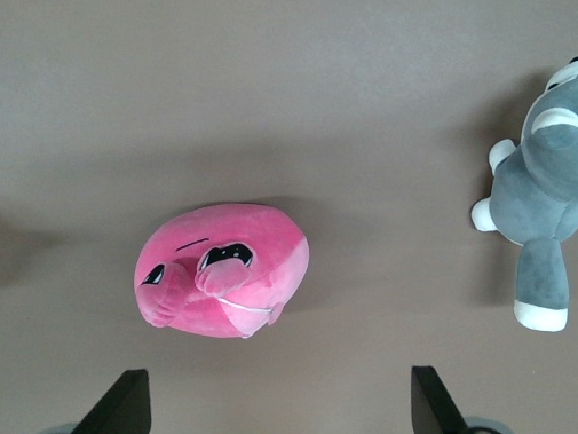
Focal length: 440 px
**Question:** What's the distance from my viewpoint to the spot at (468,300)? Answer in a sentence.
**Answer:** I'd estimate 56.4 centimeters.

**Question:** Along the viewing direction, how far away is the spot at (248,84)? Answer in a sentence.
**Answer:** The camera is 51.0 centimeters from the spot at (248,84).

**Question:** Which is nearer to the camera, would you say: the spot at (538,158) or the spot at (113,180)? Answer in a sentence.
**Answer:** It looks like the spot at (538,158) is nearer.

